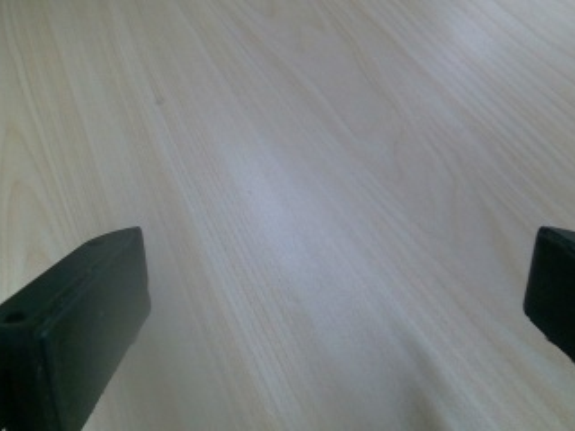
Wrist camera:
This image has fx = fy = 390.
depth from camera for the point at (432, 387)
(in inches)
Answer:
5.4 inches.
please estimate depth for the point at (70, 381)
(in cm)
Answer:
6.4 centimeters.
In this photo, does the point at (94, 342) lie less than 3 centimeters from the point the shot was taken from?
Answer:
No.
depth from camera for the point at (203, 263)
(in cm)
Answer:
16.8 centimeters.
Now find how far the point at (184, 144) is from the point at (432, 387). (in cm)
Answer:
15.7 centimeters.
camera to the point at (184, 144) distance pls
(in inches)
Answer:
7.9 inches.
